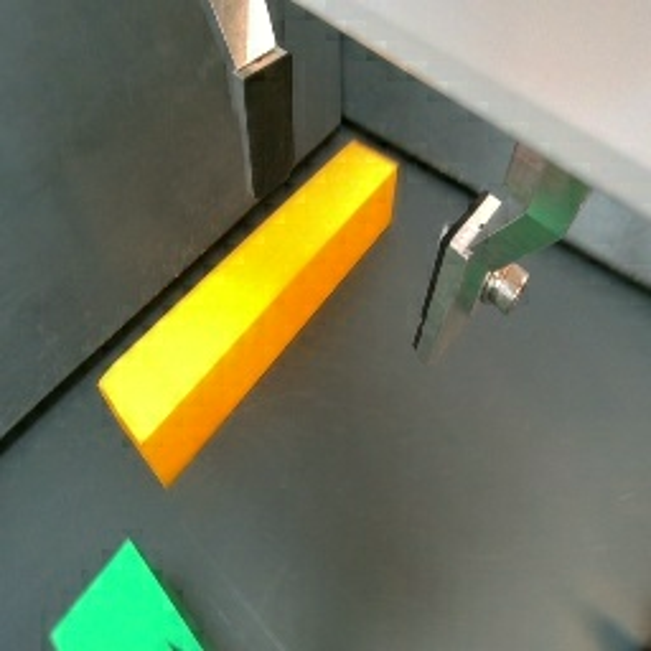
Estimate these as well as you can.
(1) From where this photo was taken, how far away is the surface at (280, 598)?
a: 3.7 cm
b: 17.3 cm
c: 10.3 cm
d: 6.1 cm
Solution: b
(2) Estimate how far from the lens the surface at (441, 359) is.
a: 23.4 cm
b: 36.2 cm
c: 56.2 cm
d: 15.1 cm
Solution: a
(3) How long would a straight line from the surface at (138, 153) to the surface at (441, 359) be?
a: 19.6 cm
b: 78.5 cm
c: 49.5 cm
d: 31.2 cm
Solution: a
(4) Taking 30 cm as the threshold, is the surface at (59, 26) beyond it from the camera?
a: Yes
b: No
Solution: b
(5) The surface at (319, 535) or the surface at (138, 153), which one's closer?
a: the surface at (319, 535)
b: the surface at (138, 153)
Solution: a
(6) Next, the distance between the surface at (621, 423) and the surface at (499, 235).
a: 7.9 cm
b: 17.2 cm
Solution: b
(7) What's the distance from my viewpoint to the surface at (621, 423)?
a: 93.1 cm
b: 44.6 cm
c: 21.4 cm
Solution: c
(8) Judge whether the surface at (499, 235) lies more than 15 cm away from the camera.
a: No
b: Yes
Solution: a
